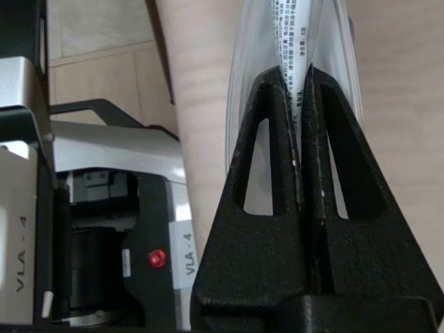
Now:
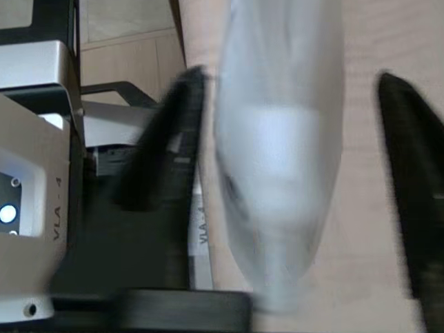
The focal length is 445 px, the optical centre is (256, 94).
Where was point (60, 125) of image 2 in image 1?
[24, 154]
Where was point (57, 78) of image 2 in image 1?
[21, 100]
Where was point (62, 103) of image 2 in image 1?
[27, 127]
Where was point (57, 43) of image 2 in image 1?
[21, 59]
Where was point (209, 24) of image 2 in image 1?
[197, 34]
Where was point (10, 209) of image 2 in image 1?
out of view
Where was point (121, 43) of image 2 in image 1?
[97, 58]
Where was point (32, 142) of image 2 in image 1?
out of view
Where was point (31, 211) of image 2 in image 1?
out of view
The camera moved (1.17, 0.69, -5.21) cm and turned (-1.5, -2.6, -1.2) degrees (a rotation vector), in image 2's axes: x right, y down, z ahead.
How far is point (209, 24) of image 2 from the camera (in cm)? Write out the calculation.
Same point in image 1: (197, 34)
Lens distortion: small
With the camera's turn undone = (197, 34) rotated by (1.5, 2.6, 1.2) degrees = (219, 21)
Parallax in x = 219 - 209 = 10 px
Pixels from centre = 219 - 256 = -37 px
Depth = (focal length × move right - pixels from centre × move ahead) / parallax = (445 × 1.17 - (-37) × (-5.21)) / 10 = (520.65 - 192.77) / 10 = 327.88 / 10 = 32.8 cm
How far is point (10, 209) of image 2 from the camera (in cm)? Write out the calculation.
Same point in image 1: out of view, so can't triangulate
Depth by eye ≈ 45.9 cm
